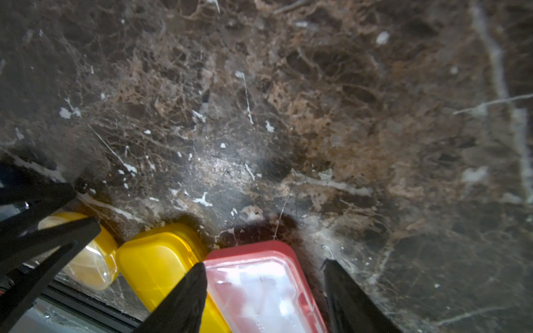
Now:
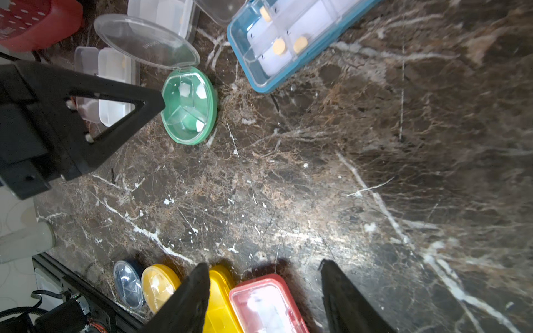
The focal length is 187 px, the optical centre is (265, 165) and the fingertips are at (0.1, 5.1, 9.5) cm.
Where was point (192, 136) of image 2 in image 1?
out of view
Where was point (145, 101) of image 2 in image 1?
out of view
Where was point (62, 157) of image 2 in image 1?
out of view
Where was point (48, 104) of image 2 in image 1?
out of view
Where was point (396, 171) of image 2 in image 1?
out of view
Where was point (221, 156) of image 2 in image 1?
[175, 7]
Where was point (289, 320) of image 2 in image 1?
[297, 304]
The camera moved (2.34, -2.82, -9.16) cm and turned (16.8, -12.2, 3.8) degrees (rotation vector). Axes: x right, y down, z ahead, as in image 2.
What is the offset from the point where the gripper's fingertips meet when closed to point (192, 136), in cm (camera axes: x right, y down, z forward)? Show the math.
Match in image 1: out of view, so can't triangulate
Depth ≈ 20.0 cm
Right of the camera ≈ -7.8 cm
Down from the camera ≈ -2.8 cm
From the fingertips = (right, down, depth) - fingertips = (-7.8, -2.8, 20.0) - (0.1, 5.1, 9.5) = (-7.9, -7.9, 10.5) cm
Between the fingers? no
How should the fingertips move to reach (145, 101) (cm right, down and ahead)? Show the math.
Match in image 1: out of view, so can't triangulate
Depth ≈ 16.1 cm
Right of the camera ≈ -10.4 cm
Down from the camera ≈ -5.1 cm
From the fingertips = (right, down, depth) - fingertips = (-10.4, -5.1, 16.1) - (0.1, 5.1, 9.5) = (-10.5, -10.2, 6.6) cm
Between the fingers? no
